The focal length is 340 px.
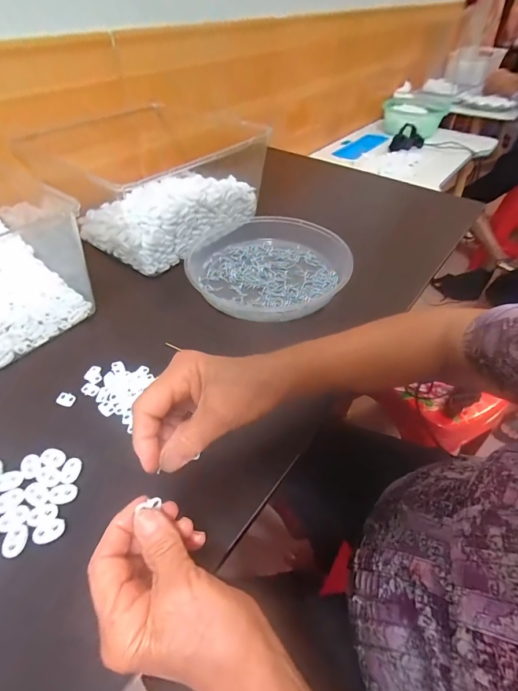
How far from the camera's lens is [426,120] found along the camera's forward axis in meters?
1.30

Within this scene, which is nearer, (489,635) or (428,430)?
(489,635)

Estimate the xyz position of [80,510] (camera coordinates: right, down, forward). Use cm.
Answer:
(-15.1, 13.9, 28.7)

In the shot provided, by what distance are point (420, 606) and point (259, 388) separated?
0.726 feet

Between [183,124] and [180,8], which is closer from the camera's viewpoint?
[183,124]

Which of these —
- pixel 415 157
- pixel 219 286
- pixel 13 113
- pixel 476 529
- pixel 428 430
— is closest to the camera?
pixel 476 529

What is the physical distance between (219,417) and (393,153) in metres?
1.29

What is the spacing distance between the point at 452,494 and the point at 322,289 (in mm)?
286

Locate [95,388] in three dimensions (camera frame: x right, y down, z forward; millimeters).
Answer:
(-179, 46, 370)

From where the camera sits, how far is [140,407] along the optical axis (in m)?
0.23

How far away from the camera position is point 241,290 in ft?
1.61

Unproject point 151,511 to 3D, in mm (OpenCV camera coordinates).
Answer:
(-71, 109, 223)

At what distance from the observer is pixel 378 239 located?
1022mm

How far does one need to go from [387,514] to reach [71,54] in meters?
0.82

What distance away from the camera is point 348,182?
2.774 ft

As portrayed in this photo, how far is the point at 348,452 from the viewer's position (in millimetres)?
532

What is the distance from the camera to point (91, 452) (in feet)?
1.05

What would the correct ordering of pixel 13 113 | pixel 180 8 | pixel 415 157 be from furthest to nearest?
pixel 415 157 → pixel 180 8 → pixel 13 113

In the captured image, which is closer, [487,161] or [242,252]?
[242,252]

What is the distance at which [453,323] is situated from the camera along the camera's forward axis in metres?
0.32

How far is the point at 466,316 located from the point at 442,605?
0.790 feet

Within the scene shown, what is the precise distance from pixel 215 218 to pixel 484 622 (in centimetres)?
54.9

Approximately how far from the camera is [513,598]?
0.688 feet
